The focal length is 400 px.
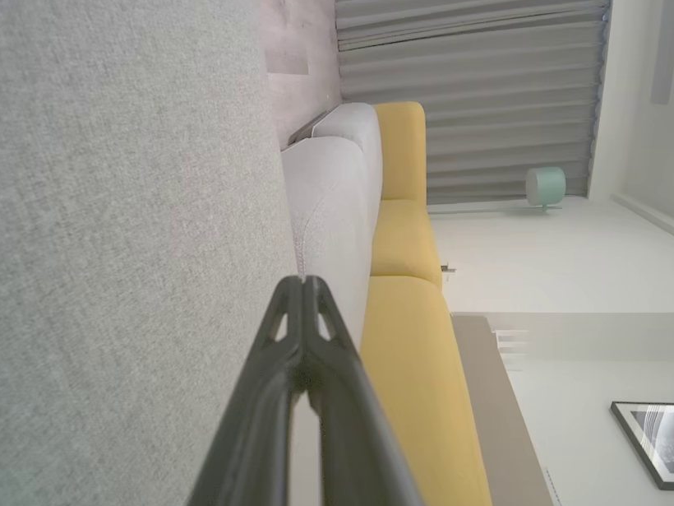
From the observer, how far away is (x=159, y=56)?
17.7 cm

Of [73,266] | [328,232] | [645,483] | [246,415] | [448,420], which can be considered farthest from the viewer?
[645,483]

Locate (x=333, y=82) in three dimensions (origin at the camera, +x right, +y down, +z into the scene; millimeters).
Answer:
(-31, -1298, 3076)

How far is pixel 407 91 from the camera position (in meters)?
3.496

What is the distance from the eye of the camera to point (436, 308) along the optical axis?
5.192 ft

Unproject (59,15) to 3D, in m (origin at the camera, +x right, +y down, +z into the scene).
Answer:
(-0.093, -0.080, 0.124)

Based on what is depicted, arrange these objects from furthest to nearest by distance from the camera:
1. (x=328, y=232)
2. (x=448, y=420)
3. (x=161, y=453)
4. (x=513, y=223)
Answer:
(x=513, y=223), (x=448, y=420), (x=328, y=232), (x=161, y=453)

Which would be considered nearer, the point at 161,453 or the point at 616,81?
the point at 161,453

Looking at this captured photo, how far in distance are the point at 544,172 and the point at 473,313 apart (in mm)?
1676

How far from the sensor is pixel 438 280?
1.878 m

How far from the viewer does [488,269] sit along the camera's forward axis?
2.516 m

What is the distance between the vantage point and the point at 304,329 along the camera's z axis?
0.271 feet

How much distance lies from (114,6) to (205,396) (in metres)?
0.183

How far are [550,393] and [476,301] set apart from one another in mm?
534

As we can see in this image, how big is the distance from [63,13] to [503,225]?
3.377 meters

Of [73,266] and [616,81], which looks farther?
[616,81]

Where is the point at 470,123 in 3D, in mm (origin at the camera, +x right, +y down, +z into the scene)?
(1139, -1110, 3564)

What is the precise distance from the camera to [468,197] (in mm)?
3823

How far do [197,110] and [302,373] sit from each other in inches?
7.06

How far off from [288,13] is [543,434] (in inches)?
84.40

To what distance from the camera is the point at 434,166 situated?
3731 mm

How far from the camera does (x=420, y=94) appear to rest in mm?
3499

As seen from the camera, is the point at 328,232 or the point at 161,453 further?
the point at 328,232
